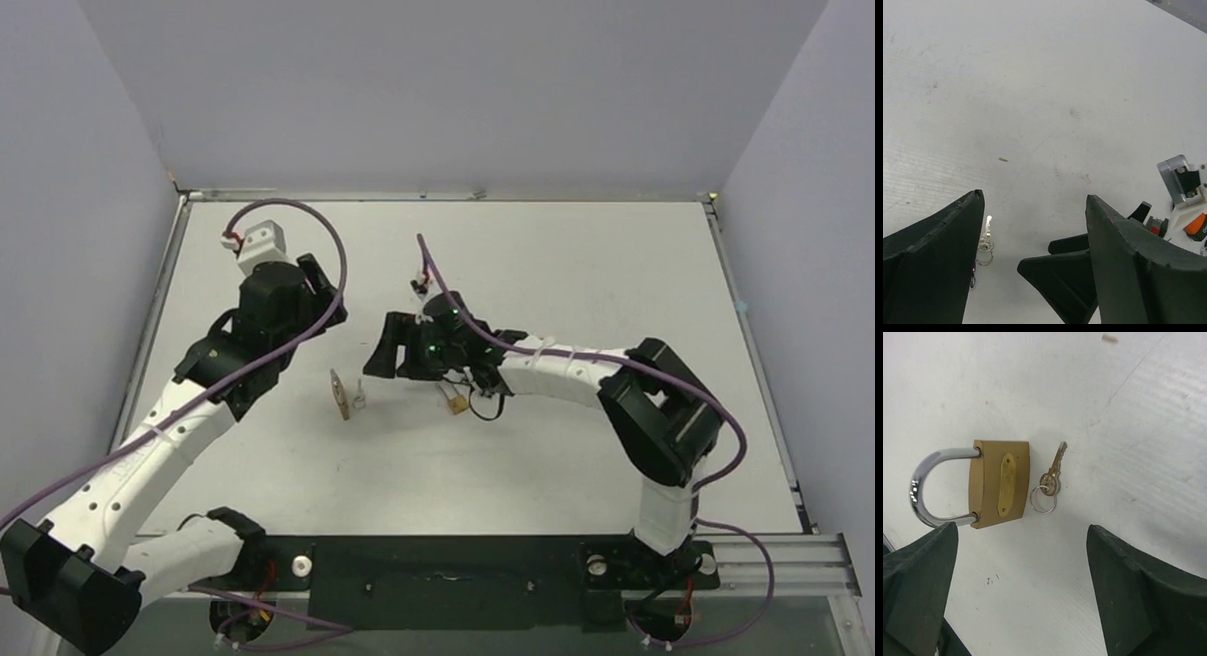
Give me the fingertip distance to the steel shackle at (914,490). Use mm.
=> Approx. 76 millimetres.
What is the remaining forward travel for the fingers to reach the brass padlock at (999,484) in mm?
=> Approx. 68 millimetres.
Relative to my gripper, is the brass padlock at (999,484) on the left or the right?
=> Left.
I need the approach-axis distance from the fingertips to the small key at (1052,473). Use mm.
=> Approx. 76 millimetres.
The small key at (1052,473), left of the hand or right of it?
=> Right.
